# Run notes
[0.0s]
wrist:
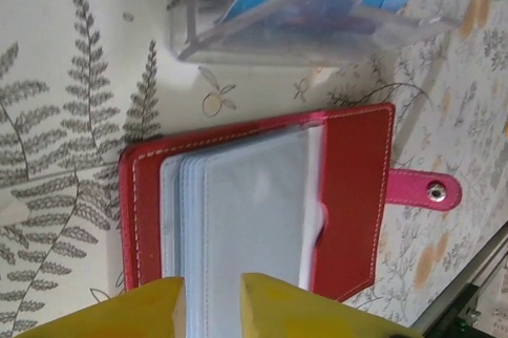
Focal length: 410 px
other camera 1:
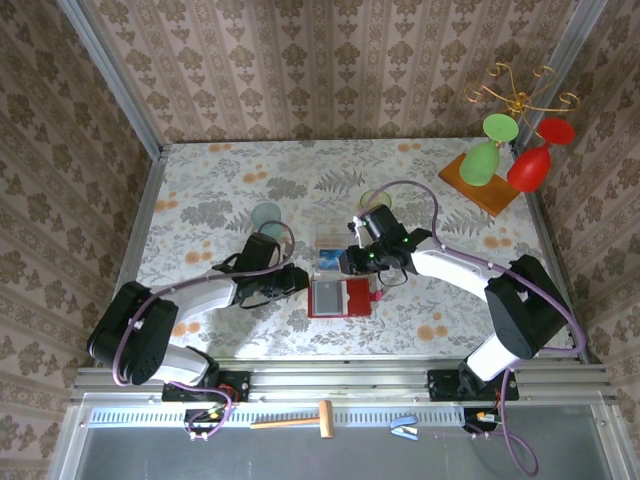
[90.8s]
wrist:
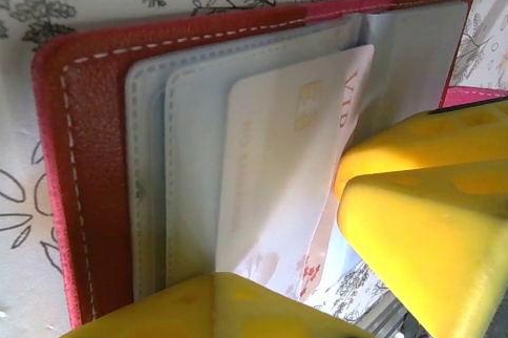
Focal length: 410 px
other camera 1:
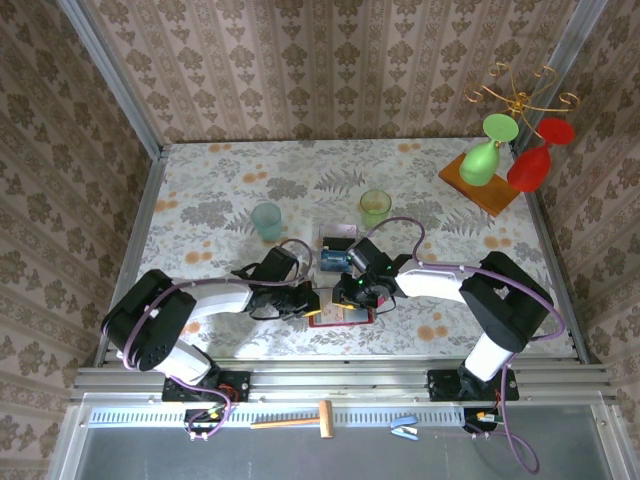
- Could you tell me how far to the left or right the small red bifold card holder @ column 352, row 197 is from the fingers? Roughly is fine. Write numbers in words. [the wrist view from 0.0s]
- Right by seven centimetres
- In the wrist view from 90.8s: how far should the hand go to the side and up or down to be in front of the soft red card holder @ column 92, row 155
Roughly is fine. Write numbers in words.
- Left by two centimetres, up by four centimetres
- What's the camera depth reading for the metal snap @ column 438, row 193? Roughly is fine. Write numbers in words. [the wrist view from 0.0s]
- Twenty-two centimetres
